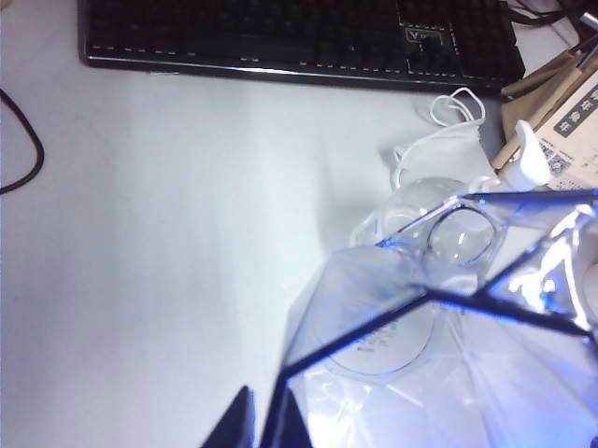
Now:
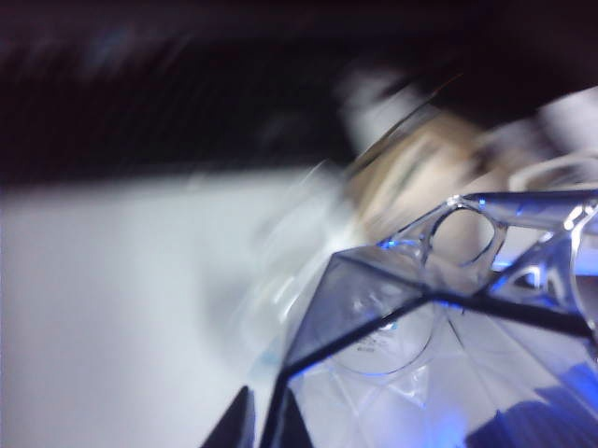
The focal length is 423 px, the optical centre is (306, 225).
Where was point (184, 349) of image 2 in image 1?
[295, 257]
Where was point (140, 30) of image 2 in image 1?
out of view
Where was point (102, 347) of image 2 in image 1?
[213, 237]
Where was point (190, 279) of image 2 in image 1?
[309, 184]
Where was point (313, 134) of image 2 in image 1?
[471, 39]
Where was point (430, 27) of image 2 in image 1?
out of view
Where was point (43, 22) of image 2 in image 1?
out of view
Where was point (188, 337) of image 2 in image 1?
[301, 245]
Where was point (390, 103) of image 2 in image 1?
[559, 20]
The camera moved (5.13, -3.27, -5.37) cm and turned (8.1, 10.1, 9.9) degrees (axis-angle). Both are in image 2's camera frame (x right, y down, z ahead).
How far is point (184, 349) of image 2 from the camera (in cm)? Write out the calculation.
Same point in image 1: (295, 257)
Lens distortion: small
Corrected for the turn = (295, 257) rotated by (-8.1, -10.1, -9.9) degrees = (230, 327)
Parallax in x = 230 - 184 = 46 px
Pixels from centre = 230 - 306 = -76 px
Depth = (focal length × move right - pixels from centre × move ahead) / parallax = (423 × 5.13 - (-76) × (-5.37)) / 46 = (2169.99 - 408.12) / 46 = 1761.87 / 46 = 38.3 cm
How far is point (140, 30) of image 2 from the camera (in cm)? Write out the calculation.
Same point in image 1: out of view, so can't triangulate
Depth by eye ≈ 37.5 cm
